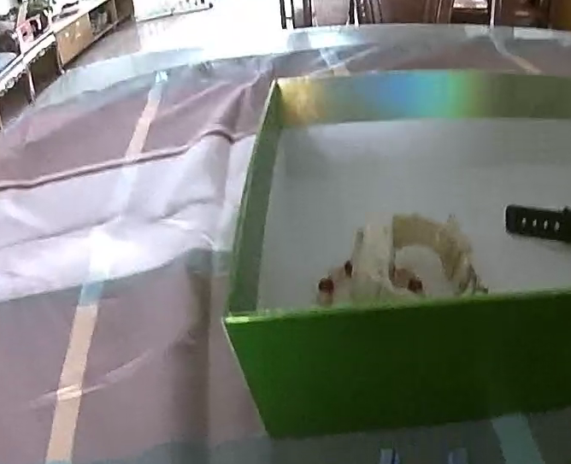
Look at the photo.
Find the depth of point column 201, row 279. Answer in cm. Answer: 29.1 centimeters.
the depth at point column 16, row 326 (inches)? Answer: 11.6 inches.
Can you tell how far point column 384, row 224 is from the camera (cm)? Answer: 24.1 centimeters.
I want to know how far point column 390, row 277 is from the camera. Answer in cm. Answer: 22.7 centimeters.
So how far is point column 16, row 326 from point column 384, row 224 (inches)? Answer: 9.0 inches.
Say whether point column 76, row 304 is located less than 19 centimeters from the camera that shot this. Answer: No.
